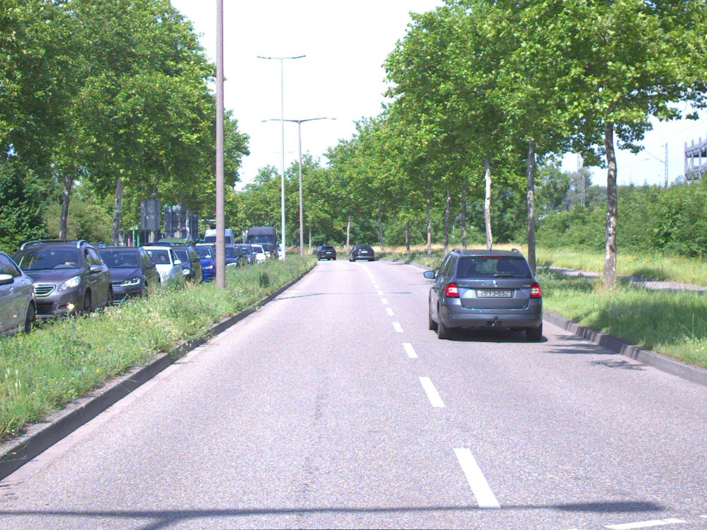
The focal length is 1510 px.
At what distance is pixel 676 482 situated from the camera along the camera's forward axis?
958 centimetres

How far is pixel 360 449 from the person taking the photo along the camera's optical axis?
10.9 meters

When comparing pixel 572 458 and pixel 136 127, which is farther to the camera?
pixel 136 127

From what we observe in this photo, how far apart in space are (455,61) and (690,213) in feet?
115

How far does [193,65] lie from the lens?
255ft

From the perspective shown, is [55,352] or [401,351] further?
[401,351]

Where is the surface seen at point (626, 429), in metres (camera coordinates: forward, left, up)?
(12.22, -2.20, -1.32)

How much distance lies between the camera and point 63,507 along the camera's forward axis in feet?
27.0

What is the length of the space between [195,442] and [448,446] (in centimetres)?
184

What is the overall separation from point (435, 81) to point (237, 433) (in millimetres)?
38598

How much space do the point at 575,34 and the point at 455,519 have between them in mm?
25363

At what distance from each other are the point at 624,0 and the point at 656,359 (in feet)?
55.4

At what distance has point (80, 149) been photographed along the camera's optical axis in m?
60.3

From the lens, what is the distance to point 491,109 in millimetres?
52904

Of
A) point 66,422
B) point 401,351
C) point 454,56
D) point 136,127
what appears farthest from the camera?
point 136,127

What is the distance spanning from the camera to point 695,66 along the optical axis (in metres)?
31.8

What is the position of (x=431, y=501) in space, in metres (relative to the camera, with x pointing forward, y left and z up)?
(8.54, -0.44, -1.32)

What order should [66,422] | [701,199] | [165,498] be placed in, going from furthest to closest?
[701,199]
[66,422]
[165,498]

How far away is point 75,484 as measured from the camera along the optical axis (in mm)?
8985

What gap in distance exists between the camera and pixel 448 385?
15.7 m

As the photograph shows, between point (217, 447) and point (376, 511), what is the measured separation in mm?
2647

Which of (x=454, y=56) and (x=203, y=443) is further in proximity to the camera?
(x=454, y=56)

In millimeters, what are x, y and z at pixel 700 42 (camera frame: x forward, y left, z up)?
(33331, -7620, 4853)
